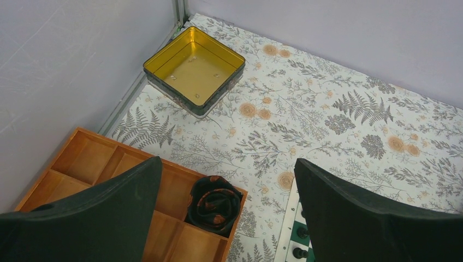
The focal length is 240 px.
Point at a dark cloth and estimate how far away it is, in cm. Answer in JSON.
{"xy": [214, 202], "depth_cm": 40.2}
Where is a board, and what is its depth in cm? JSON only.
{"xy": [290, 241], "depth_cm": 43.5}
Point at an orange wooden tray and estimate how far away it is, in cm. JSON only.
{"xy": [94, 158], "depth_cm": 46.0}
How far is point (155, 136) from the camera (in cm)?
49.9
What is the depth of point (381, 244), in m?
0.064
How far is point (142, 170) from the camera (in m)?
0.116
